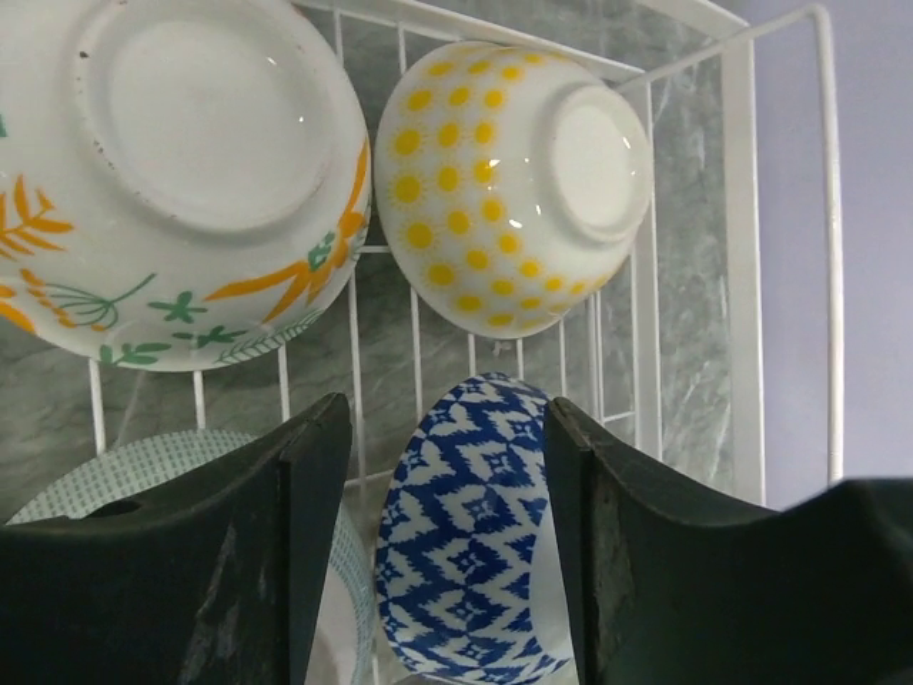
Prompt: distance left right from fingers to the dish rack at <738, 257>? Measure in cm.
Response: right 12.2 cm

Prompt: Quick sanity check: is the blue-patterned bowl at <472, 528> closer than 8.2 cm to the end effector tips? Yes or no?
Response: yes

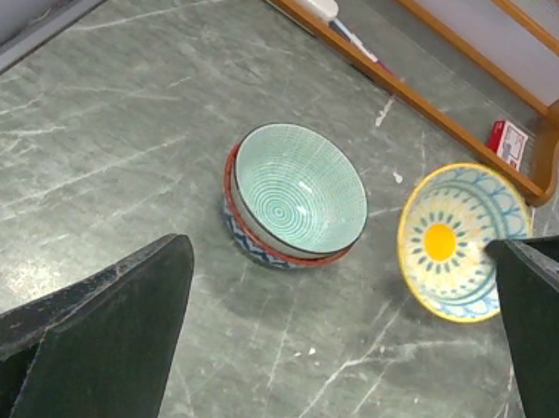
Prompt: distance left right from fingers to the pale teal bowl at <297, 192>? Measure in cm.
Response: left 4.3 cm

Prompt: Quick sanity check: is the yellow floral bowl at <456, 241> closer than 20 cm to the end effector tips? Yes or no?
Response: no

